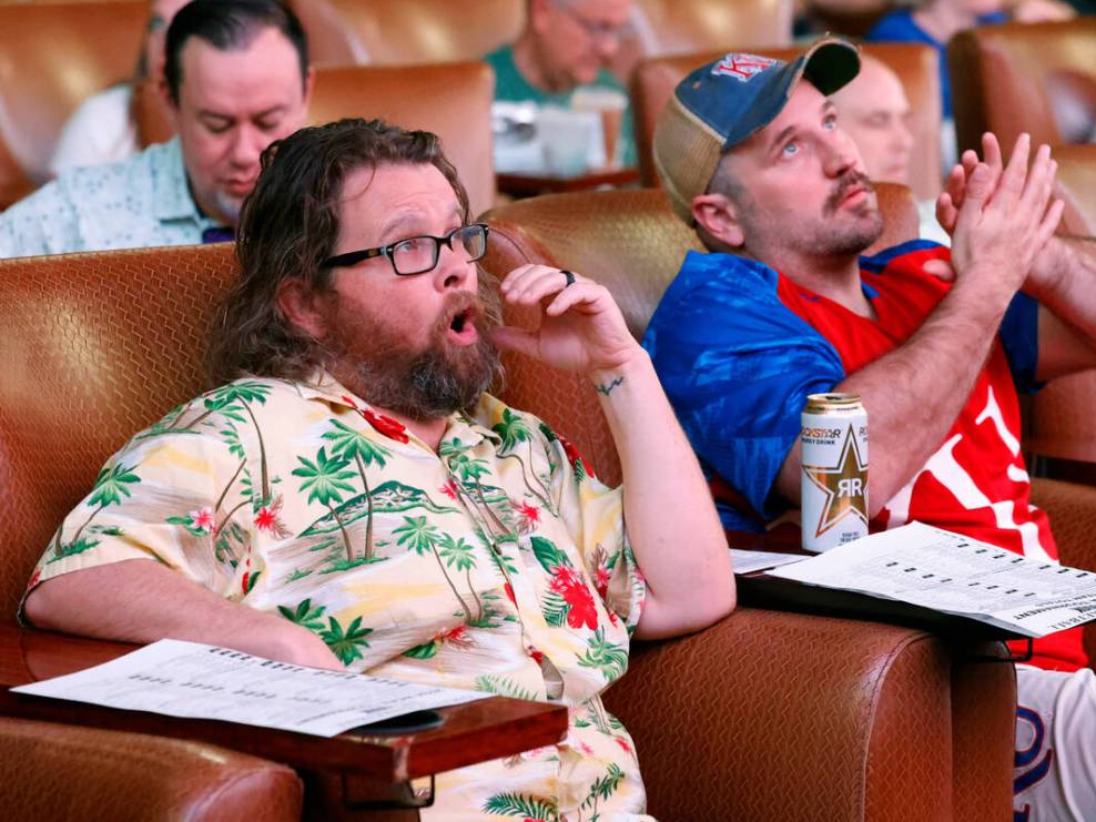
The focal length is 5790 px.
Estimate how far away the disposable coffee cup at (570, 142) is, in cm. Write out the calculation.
Edges: (569, 109), (569, 178)
Physical size: about 9.6 cm
Apparent size = 178 - 109 = 69 px
Depth = focal length * physical size / apparent size = 5790 * 9.6 / 69 = 805.6 cm
